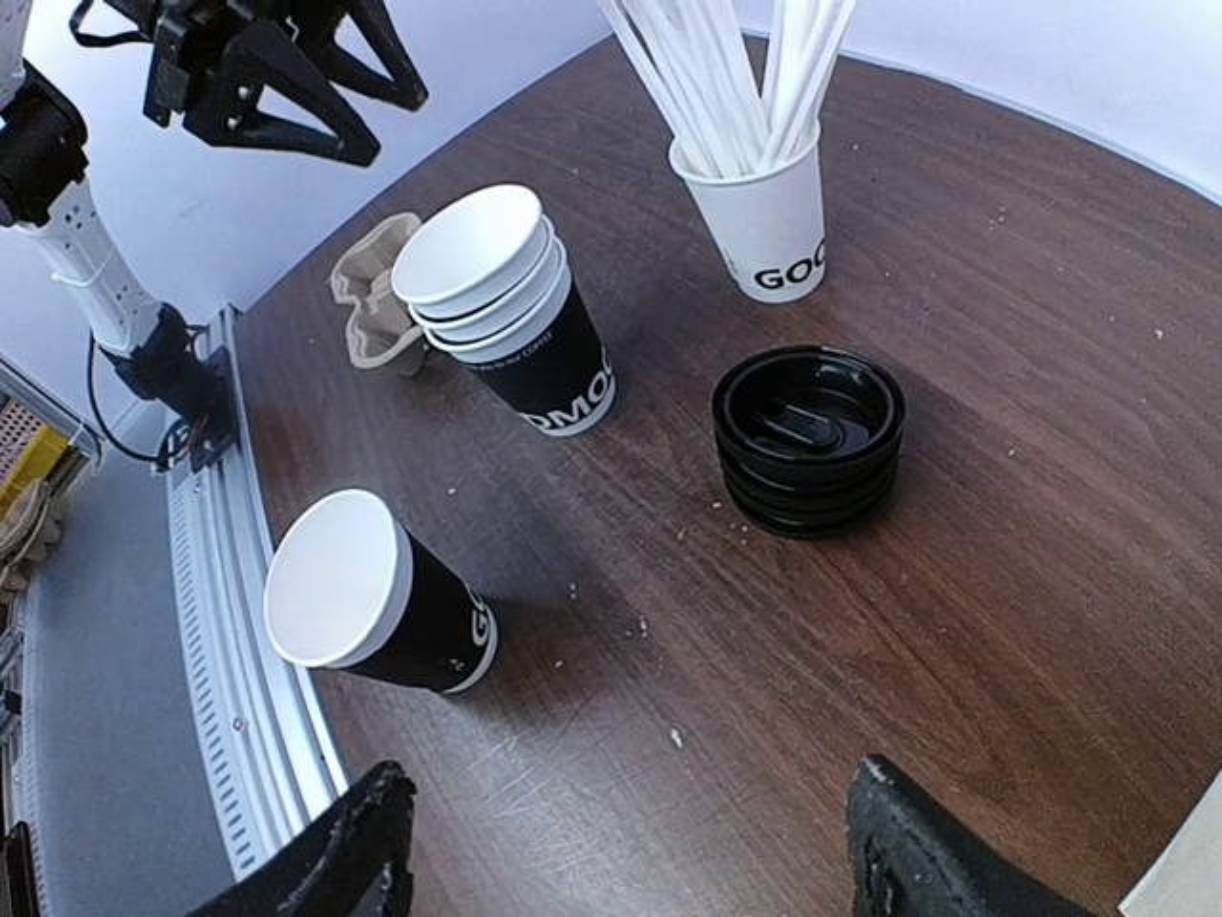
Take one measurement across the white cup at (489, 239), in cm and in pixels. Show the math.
True size ≈ 8.2 cm
Endpoints: (407, 301), (539, 202)
Apparent size = √((539 − 407)² + (301 − 202)²) = 165 px
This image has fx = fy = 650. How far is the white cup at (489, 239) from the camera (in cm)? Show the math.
Depth = focal length × true size ÷ apparent size = 650 × 8.2 ÷ 165 = 32.3 cm
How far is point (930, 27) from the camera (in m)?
0.468
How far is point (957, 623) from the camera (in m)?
0.266
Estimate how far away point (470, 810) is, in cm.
30.1
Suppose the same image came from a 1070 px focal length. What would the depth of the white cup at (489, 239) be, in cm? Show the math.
Depth = focal length × true size ÷ apparent size = 1070 × 8.2 ÷ 165 = 53.2 cm
